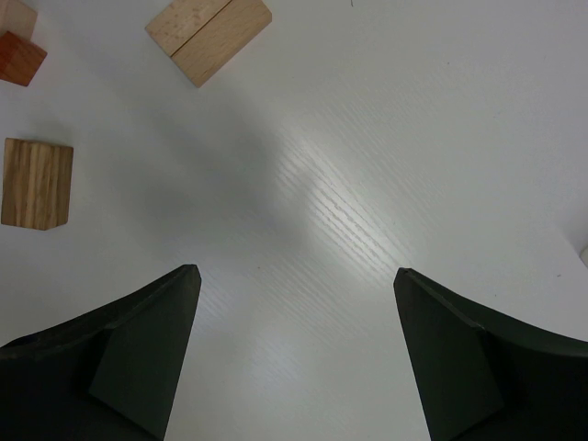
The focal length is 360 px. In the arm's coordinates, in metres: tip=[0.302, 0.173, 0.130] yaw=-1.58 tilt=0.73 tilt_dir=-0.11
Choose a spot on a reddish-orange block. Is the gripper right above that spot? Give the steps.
Reddish-orange block: pixel (21, 57)
Going straight down, the gripper lands at: (279, 227)
Offset right in the picture ≈ -0.172 m
Offset up in the picture ≈ 0.120 m
Picture right, in the arm's axes = (cos(yaw), sin(yaw)) = (cos(-1.58), sin(-1.58)) = (-0.009, -1.000)
Picture up, in the arm's axes = (-sin(yaw), cos(yaw)) = (1.000, -0.009)
Move = offset right × picture right + offset up × picture up = -0.172 × (-0.009, -1.000) + 0.120 × (1.000, -0.009) = (0.122, 0.171) m
New position = tip + move = (0.302, 0.173) + (0.122, 0.171) = (0.424, 0.344) m
Distance to move = √(0.122² + 0.171²) = 0.210 m
Lined up (within 0.02 m)? 0.210 ≥ 0.02, so no
